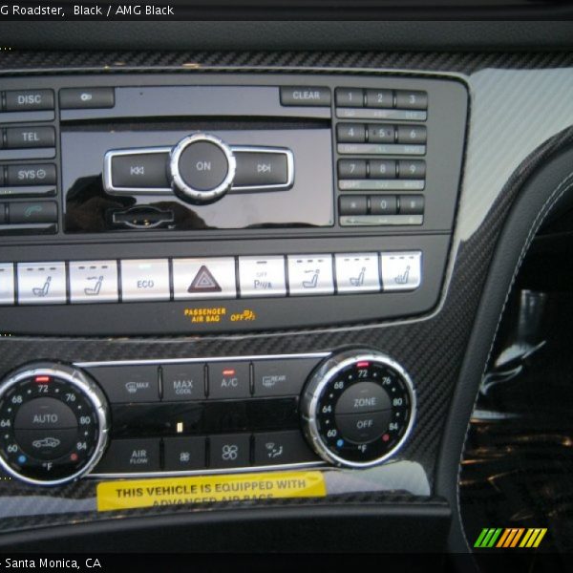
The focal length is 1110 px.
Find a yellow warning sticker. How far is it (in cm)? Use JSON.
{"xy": [209, 489], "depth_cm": 52.0}
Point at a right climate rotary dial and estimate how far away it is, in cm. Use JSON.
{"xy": [358, 409], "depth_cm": 51.2}
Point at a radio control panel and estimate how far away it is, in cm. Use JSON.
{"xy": [184, 200], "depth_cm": 49.0}
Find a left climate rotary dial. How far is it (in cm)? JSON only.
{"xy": [48, 424], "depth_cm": 49.5}
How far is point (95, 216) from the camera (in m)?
0.490
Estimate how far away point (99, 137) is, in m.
0.488
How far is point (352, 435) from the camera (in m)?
0.513
